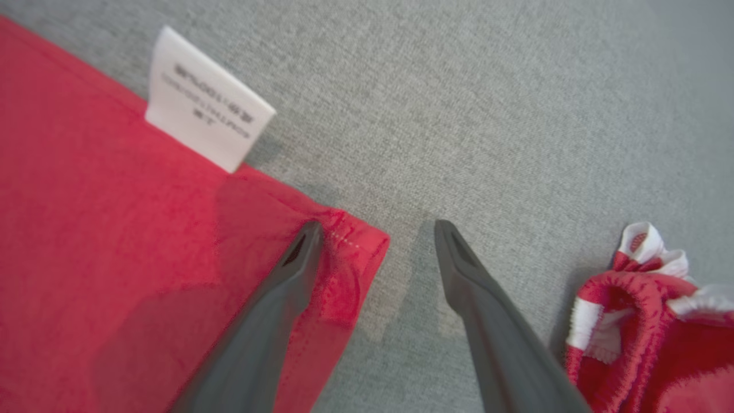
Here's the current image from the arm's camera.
From this vantage point, how far off is pixel x=604, y=42? Report lengths in centimetres. -> 14.7
checking depth order, pixel x=618, y=55 or pixel x=274, y=174 nearer the camera? -> pixel x=274, y=174
please estimate depth for pixel x=157, y=218
Report lengths in centimetres. -> 8.0
What distance separates pixel x=361, y=80 from the camera? Report lengths in centimetres. -> 10.1
distance pixel x=274, y=174 and pixel x=361, y=80
Report lengths in centimetres. -> 4.5
How far would I have to move to get from pixel x=157, y=218 to pixel x=604, y=42 in a straight line? Report lengths in centimetres. -> 22.0
What depth would a depth sensor at the camera report for pixel x=473, y=94? Report lengths in centimetres. -> 11.7
Give the depth of pixel x=448, y=388 relative to the camera. Report lengths in centimetres. -> 11.5
